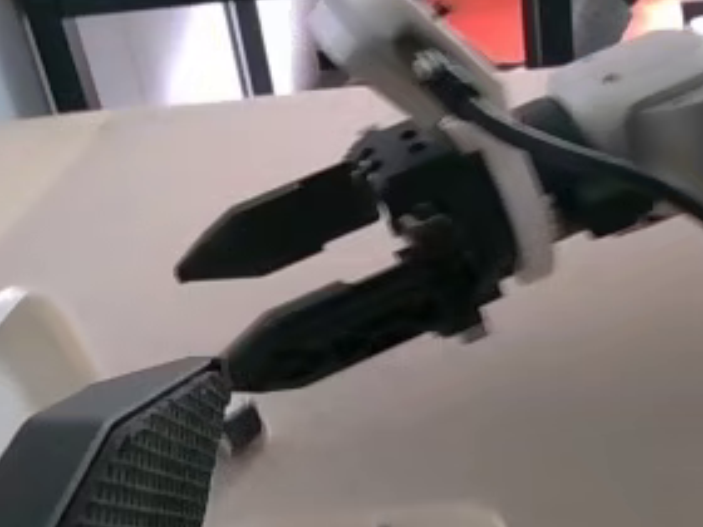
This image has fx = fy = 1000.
Measured from the camera, the spot at pixel (199, 367) is 0.10 meters away.
In camera coordinates, the spot at pixel (548, 136) has a depth of 0.28 meters.
Along the camera's viewing axis, the spot at pixel (16, 317) is 0.26 meters out.
Looking at the spot at pixel (556, 94) and the spot at pixel (423, 26), the one further back is the spot at pixel (556, 94).
